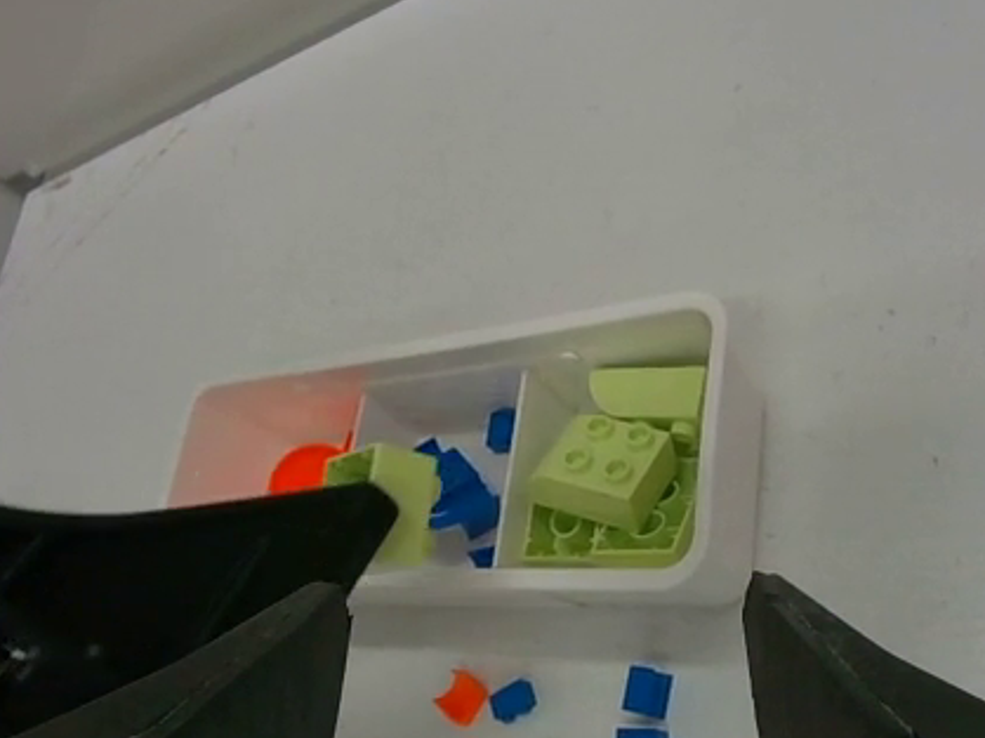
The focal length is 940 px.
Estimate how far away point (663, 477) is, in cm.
31.8
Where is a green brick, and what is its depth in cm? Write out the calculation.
Position in the image: (606, 472)
Edge pixels: (553, 453), (666, 486)
Size in the image = √((666 − 553)² + (486 − 453)²) = 118 px
Actual size ≈ 4.0 cm
Distance = focal length × actual size / size in the image = 940 × 4.0 / 118 = 31.9 cm
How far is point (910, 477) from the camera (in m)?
0.31
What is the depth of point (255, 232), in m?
0.57
